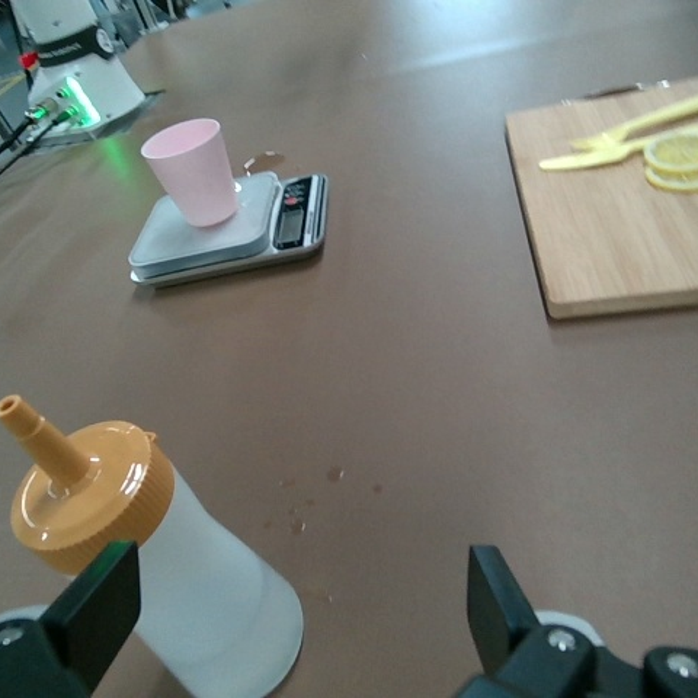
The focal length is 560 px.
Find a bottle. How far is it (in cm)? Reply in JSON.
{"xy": [205, 582], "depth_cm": 22.7}
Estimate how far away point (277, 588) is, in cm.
29.0
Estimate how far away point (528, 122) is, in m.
0.604
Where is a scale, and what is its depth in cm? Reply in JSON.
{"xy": [220, 249], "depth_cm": 53.5}
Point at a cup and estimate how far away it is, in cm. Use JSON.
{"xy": [194, 170], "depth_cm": 51.3}
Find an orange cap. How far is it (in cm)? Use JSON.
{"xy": [82, 495], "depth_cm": 19.0}
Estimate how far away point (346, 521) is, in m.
0.340
